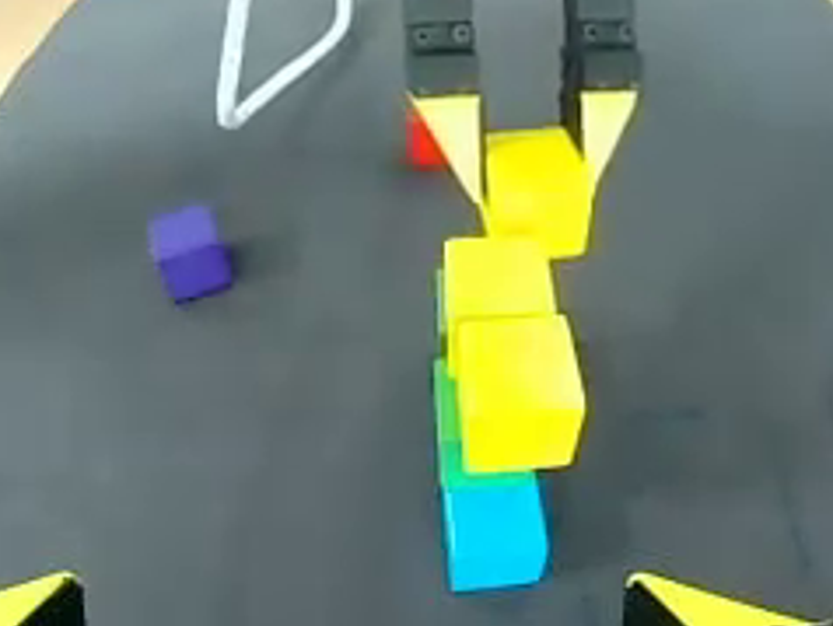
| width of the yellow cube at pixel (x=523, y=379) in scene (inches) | 1.2 |
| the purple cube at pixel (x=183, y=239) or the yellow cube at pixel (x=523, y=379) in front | yellow cube |
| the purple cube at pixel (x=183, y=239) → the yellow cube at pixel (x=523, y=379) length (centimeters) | 19.2 |
